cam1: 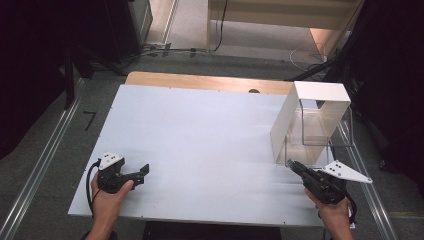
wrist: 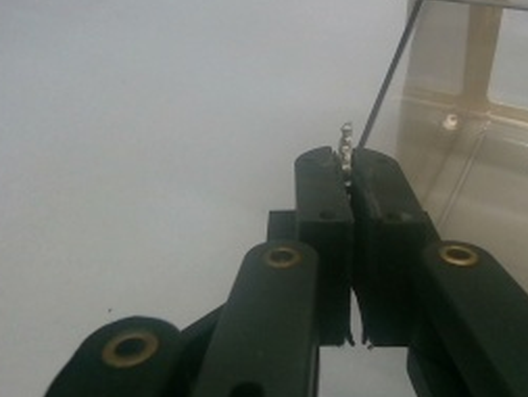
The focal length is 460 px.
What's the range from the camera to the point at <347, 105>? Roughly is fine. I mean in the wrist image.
29 centimetres
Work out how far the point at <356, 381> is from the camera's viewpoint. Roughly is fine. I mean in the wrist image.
18 centimetres
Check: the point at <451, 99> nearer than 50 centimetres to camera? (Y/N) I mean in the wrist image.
Y
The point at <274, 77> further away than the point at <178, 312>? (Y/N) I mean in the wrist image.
Y
